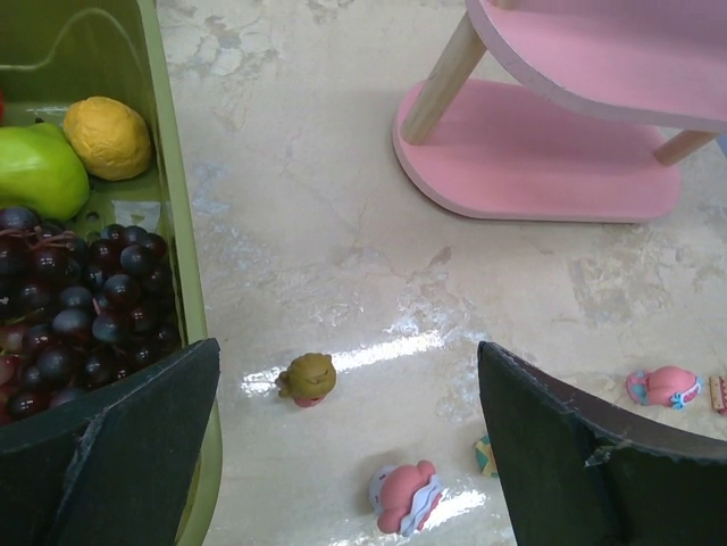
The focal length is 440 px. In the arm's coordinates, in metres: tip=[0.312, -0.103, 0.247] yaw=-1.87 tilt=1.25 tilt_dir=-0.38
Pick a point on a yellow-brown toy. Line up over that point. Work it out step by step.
Yellow-brown toy: at (308, 379)
Where the gripper would land: (280, 415)
Error right in the picture ≈ 0.014 m
Error up in the picture ≈ 0.022 m
Picture right, in the arm's axes = (cos(yaw), sin(yaw)) = (cos(-1.87), sin(-1.87)) = (-0.295, -0.956)
Picture up, in the arm's axes = (-sin(yaw), cos(yaw)) = (0.956, -0.295)
Move = error right × picture right + error up × picture up = 0.014 × (-0.295, -0.956) + 0.022 × (0.956, -0.295) = (0.017, -0.020) m
Goal = tip + move = (0.312, -0.103) + (0.017, -0.020) = (0.329, -0.123) m
Distance to move = √(0.017² + (-0.020)²) = 0.026 m
Already lined up (within 0.02 m)? 0.026 ≥ 0.02, so no
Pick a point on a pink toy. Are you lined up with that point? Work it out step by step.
Pink toy: at (406, 496)
Where the gripper would land: (280, 415)
Error right in the picture ≈ 0.088 m
Error up in the picture ≈ -0.057 m
Picture right, in the arm's axes = (cos(yaw), sin(yaw)) = (cos(-1.87), sin(-1.87)) = (-0.295, -0.956)
Picture up, in the arm's axes = (-sin(yaw), cos(yaw)) = (0.956, -0.295)
Move = error right × picture right + error up × picture up = 0.088 × (-0.295, -0.956) + (-0.057) × (0.956, -0.295) = (-0.080, -0.067) m
Goal = tip + move = (0.312, -0.103) + (-0.080, -0.067) = (0.232, -0.170) m
Distance to move = √((-0.080)² + (-0.067)²) = 0.104 m
Lined up (within 0.02 m)? 0.104 ≥ 0.02, so no
